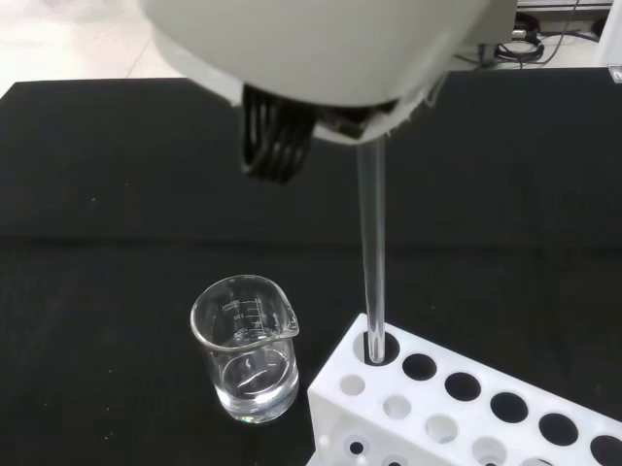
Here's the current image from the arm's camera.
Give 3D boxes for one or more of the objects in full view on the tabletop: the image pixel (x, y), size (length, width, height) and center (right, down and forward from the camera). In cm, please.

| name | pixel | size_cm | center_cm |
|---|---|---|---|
| glass beaker | [245, 326] | [6.8, 6.6, 9.9] | [-4.5, 8.9, 44.1] |

